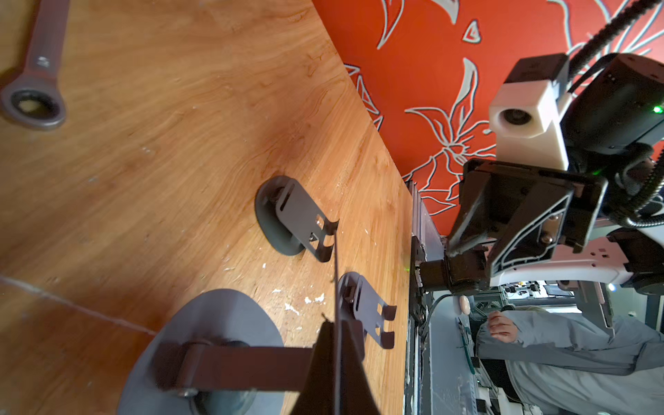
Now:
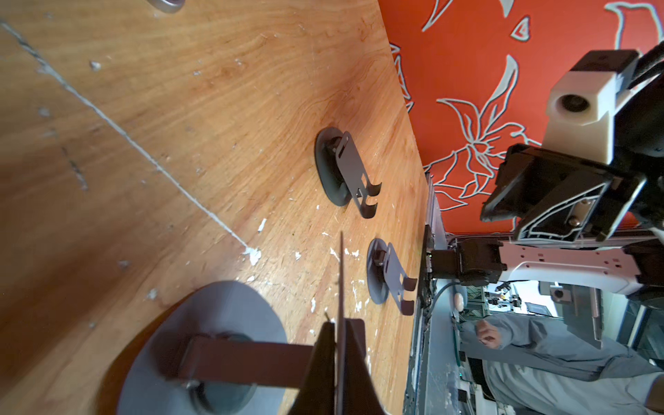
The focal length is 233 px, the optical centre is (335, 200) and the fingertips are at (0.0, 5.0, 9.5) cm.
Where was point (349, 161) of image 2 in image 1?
[295, 210]
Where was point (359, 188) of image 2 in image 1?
[312, 233]
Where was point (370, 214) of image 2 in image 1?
[326, 258]
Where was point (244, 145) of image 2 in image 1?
[159, 232]
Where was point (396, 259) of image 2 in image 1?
[371, 290]
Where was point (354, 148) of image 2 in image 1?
[303, 192]
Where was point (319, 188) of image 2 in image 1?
[265, 245]
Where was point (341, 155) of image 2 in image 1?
[283, 207]
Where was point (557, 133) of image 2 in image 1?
[508, 146]
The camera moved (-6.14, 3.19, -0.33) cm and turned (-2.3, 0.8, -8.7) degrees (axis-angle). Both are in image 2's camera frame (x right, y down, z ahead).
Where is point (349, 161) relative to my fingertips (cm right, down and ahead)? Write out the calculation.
Match in image 1: (295, 210)
Lens distortion: small
Without the rotation = (295, 210) rotated by (2.3, -0.8, 8.7) degrees = (291, 194)
Disparity in x = 291 - 349 = -58 px
Pixels from centre = 291 - 335 = -44 px
Depth = (focal length * move right - pixels from centre * move ahead) / disparity = (233 * (-6.14) - (-44) * (-0.33)) / (-58) = (-1430.62 - 14.52) / (-58) = -1445.14 / (-58) = 24.9 cm
Right of the camera ~ 1.5 cm
Down from the camera ~ -3.9 cm
From the fingertips = (right, down, depth) - fingertips = (1.5, -3.9, 24.9) - (0.0, 5.0, 9.5) = (1.5, -8.9, 15.4) cm
Is that point where the fingertips would close? no
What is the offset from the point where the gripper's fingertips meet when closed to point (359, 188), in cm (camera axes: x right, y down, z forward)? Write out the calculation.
Match in image 1: (312, 233)
Lens distortion: small
Without the rotation = (312, 233) rotated by (2.3, -0.8, 8.7) degrees = (305, 220)
Disparity in x = 305 - 359 = -54 px
Pixels from centre = 305 - 335 = -30 px
Depth = (focal length * move right - pixels from centre * move ahead) / disparity = (233 * (-6.14) - (-30) * (-0.33)) / (-54) = (-1430.62 - 9.9) / (-54) = -1440.52 / (-54) = 26.7 cm
Right of the camera = (x - centre x) * depth / focal length = (359 - 335) * 26.7 / 233 = 2.8 cm
Down from the camera = (y - centre y) * depth / focal length = (188 - 200) * 26.7 / 233 = -1.4 cm
From the fingertips = (right, down, depth) - fingertips = (2.8, -1.4, 26.7) - (0.0, 5.0, 9.5) = (2.8, -6.4, 17.2) cm
Is that point where the fingertips would close? no
